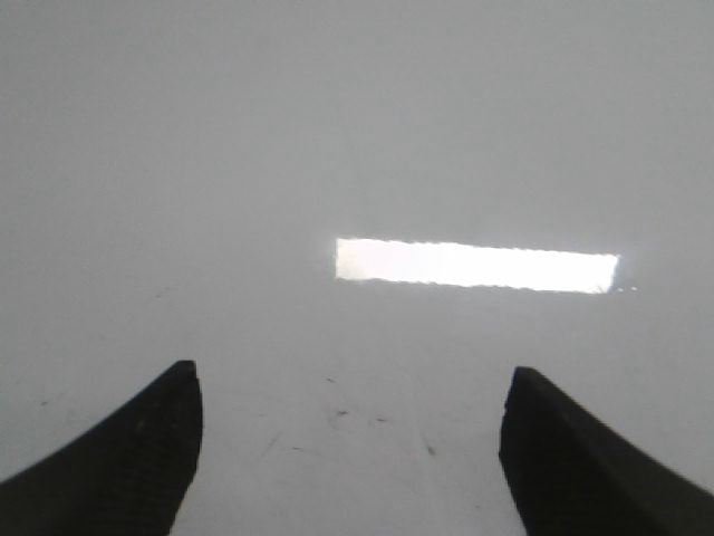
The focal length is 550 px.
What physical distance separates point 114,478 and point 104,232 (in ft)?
0.883

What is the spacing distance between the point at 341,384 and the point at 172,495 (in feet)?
0.656

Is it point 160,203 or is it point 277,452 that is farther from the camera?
point 160,203

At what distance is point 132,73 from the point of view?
1.197 feet

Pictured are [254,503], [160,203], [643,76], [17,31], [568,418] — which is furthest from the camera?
[643,76]

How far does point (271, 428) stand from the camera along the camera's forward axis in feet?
0.909

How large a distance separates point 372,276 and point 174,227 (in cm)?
11.9

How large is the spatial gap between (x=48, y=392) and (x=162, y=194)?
0.122 metres

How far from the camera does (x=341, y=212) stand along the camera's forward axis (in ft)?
1.115

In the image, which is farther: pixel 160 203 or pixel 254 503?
pixel 160 203

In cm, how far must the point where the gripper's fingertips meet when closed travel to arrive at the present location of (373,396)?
18.1

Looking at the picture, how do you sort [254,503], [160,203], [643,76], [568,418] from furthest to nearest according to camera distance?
[643,76]
[160,203]
[254,503]
[568,418]

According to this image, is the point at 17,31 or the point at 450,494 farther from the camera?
the point at 17,31

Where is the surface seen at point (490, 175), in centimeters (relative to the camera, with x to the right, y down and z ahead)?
(8.8, -4.6, 36.7)

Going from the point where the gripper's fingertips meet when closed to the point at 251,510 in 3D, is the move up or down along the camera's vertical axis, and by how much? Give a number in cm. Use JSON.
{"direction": "down", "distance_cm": 9.1}

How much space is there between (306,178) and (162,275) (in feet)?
0.343

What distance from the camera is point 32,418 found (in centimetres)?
26.5

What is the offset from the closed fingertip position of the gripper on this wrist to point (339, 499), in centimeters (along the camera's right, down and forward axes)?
(-0.8, 8.9, 15.0)

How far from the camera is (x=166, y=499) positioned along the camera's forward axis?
3.66 inches

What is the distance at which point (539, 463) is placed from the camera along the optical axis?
0.097 metres

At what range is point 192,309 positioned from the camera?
0.300m

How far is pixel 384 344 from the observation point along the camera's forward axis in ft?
1.000

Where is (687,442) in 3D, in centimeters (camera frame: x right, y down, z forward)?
(18.1, 10.8, 30.4)

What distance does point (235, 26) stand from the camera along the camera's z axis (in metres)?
0.391

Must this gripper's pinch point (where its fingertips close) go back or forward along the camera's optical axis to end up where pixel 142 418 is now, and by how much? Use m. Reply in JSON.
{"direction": "back", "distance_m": 0.030}

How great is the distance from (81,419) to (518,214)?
0.273 meters

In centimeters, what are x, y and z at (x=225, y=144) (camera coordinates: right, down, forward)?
(-8.4, -6.4, 35.0)
